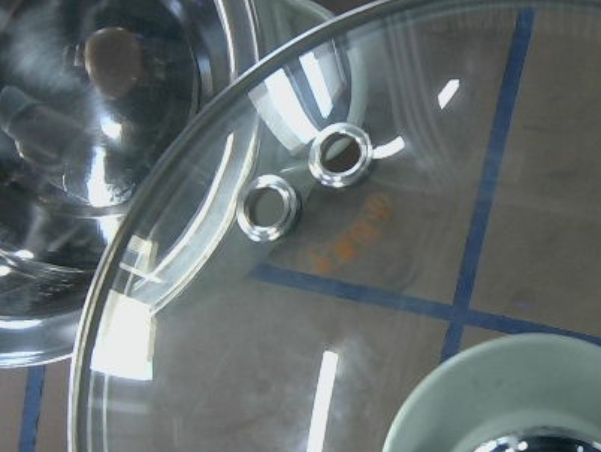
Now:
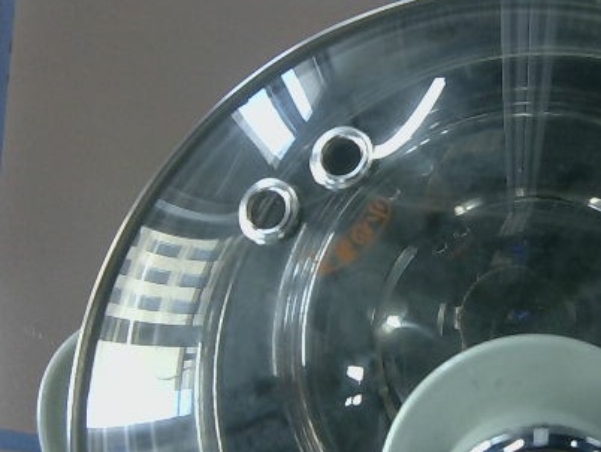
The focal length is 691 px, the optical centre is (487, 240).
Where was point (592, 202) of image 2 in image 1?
out of view
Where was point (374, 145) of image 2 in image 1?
moved
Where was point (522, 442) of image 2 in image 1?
moved
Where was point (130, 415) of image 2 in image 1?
out of view
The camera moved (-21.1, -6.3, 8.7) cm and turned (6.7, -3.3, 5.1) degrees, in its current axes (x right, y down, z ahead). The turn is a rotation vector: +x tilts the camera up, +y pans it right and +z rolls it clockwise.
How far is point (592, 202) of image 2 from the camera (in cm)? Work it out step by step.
Same point in image 1: out of view, so can't triangulate
Estimated depth ≈ 25.8 cm
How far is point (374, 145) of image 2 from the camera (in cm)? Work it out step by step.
Same point in image 1: it moved, so can't triangulate
Estimated depth ≈ 22.3 cm
